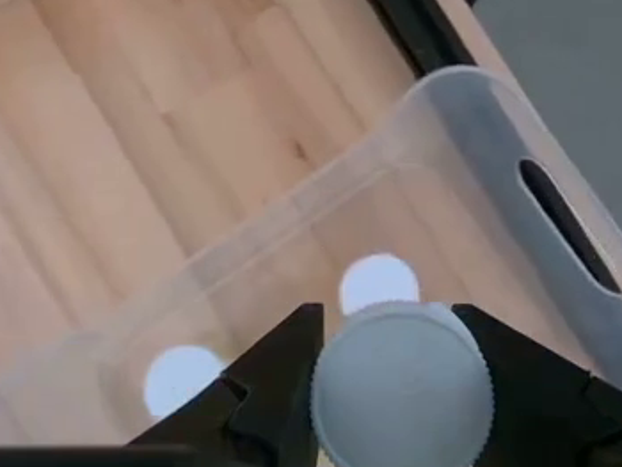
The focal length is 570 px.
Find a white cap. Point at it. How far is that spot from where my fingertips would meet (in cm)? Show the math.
Where the fingertips would meet: at (396, 322), depth: about 10.9 cm
White cap: at (400, 382), depth: about 7.0 cm
Ahead = object depth - fingertip depth = 7.0 - 10.9 = -3.9 cm
Right of the fingertips: about -0.3 cm
Down from the fingertips: about 0.1 cm
Total distance = sqrt(ahead^2 + right^2 + down^2) = sqrt((-3.9)^2 + (-0.3)^2 + 0.1^2) = 3.9 cm
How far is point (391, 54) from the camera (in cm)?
25.8
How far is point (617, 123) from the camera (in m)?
1.115
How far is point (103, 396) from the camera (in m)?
0.230
